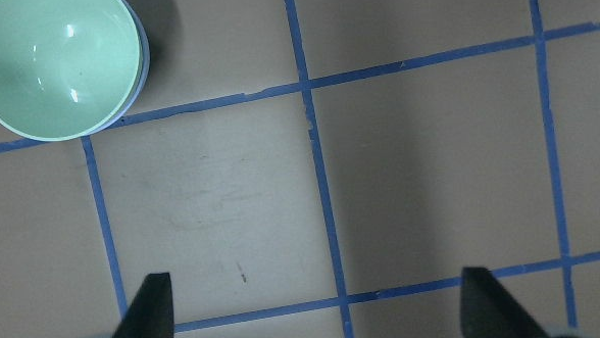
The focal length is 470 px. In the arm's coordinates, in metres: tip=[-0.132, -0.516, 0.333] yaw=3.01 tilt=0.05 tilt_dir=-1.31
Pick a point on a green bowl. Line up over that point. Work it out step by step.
Green bowl: pixel (59, 48)
Where the gripper would land: (297, 145)
Error right in the image ≈ -0.240 m
Error up in the image ≈ 0.104 m
Image right, in the arm's axes = (cos(yaw), sin(yaw)) = (cos(3.01), sin(3.01)) = (-0.991, 0.131)
Image up, in the arm's axes = (-sin(yaw), cos(yaw)) = (-0.131, -0.991)
Move = error right * image right + error up * image up = -0.240 * (-0.991, 0.131) + 0.104 * (-0.131, -0.991) = (0.224, -0.135) m
Goal = tip + move = (-0.132, -0.516) + (0.224, -0.135) = (0.092, -0.651) m
Length of the move = sqrt(0.224^2 + (-0.135)^2) = 0.262 m
Lined up before moving (within 0.02 m)? 0.262 >= 0.02, so no
